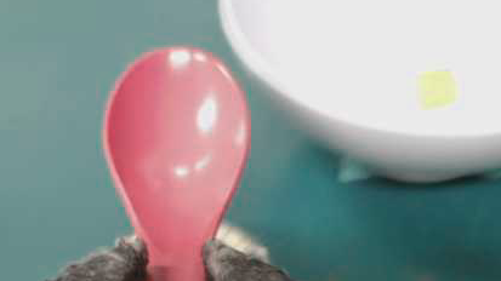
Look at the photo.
Q: How wide is the yellow block @ (437,87) from the gripper's point of view (cm)? Answer in JSON.
A: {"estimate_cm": 1.3}
Q: Taking depth into account, what's the distance between the bowl @ (423,53) and the yellow block @ (437,87) (cm)? Answer in JSON.
A: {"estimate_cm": 6.2}
Q: Check which of the spoon @ (159,96) and the bowl @ (423,53) is farther from the camera. Answer in JSON.
A: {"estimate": "bowl"}
